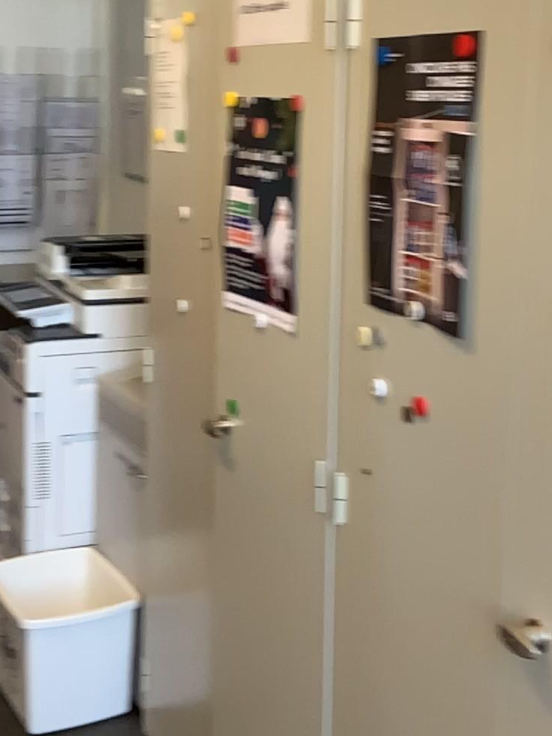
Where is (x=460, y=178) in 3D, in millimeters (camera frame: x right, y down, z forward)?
(251, -256, 1629)

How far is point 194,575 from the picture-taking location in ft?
8.70

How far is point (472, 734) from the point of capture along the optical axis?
68.0 inches

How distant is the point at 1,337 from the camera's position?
11.4 ft

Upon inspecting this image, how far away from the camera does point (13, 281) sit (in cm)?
371

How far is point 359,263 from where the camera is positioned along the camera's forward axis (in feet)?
6.25

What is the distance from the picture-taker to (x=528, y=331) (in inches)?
60.0

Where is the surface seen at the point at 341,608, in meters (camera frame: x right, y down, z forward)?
(0.11, 0.40, 2.06)

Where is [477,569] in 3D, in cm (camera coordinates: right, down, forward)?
(27, 27, 168)

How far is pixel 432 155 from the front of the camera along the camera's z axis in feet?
5.48

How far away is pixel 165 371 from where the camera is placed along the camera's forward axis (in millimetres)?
2719

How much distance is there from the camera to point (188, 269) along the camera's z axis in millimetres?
2543
